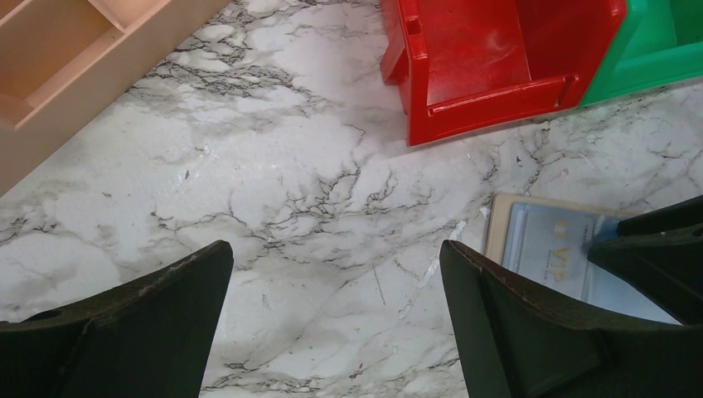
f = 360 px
Q: What's the distance to the surface at (558, 43) from the camera position?
A: About 23.0 cm
Q: What's the distance to the surface at (637, 277) from the camera position?
A: About 23.1 cm
Q: What's the distance to the surface at (115, 93) from the camera position?
A: About 23.7 cm
Q: What's the distance to the surface at (608, 290) from the camera position?
A: About 27.2 cm
